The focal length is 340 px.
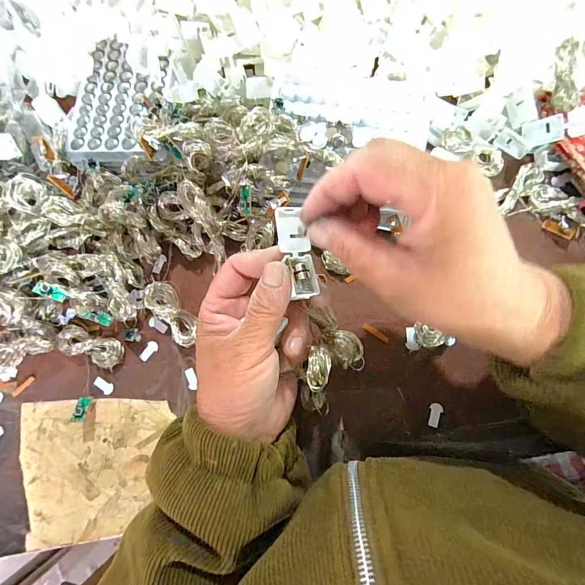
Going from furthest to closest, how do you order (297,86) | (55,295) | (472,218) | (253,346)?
(297,86)
(55,295)
(253,346)
(472,218)

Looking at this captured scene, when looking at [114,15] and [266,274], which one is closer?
[266,274]

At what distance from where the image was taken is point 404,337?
0.27 m

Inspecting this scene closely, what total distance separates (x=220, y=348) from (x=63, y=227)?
183 mm

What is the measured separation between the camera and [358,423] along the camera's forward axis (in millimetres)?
262

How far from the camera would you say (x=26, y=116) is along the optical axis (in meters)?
0.30

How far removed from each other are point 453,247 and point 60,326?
0.993 ft

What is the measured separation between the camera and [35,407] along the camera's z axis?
28.1 centimetres

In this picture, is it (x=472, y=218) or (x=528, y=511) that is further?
(x=528, y=511)

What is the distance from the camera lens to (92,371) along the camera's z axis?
28.1 centimetres

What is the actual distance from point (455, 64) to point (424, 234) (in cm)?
23.7

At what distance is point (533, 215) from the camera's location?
0.911 ft

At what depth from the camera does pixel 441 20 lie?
0.29 metres

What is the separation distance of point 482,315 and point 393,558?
109 millimetres

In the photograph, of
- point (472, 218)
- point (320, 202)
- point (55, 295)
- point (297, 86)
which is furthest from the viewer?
point (297, 86)

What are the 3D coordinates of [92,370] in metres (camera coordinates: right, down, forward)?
(-0.166, 0.065, 0.281)

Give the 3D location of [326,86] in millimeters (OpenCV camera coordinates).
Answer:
(29, -173, 286)

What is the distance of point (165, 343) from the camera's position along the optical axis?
0.934ft

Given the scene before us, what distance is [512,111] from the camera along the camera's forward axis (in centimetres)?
28.3

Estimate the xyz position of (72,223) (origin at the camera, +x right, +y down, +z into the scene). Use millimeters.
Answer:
(-180, -56, 278)

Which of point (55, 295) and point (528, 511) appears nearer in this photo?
point (528, 511)

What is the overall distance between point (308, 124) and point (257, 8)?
0.11 m
